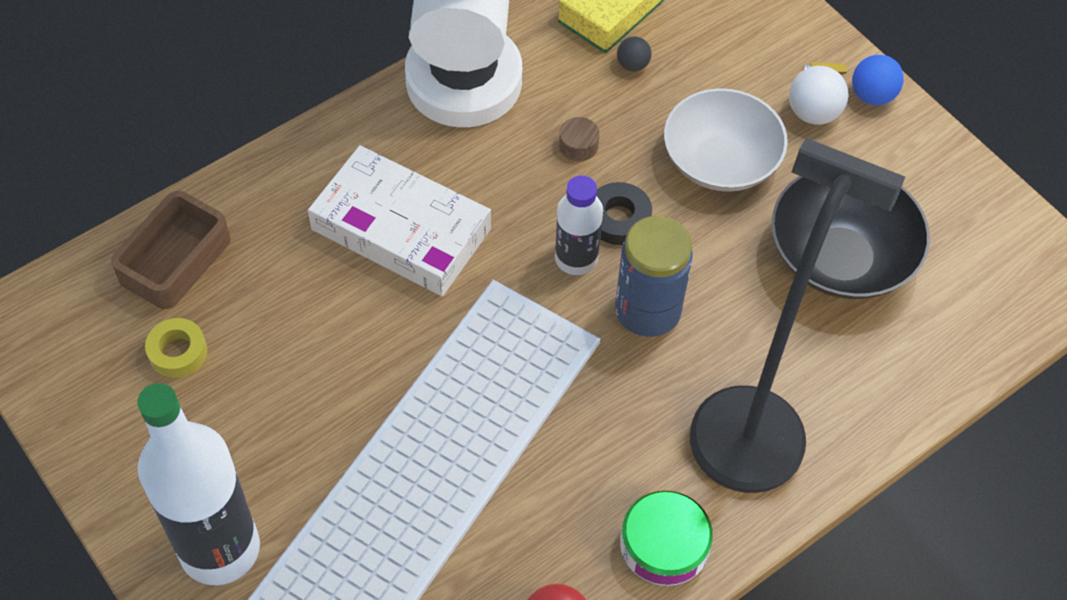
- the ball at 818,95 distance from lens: 1.65m
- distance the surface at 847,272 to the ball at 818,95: 0.20m
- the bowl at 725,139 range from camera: 1.68m
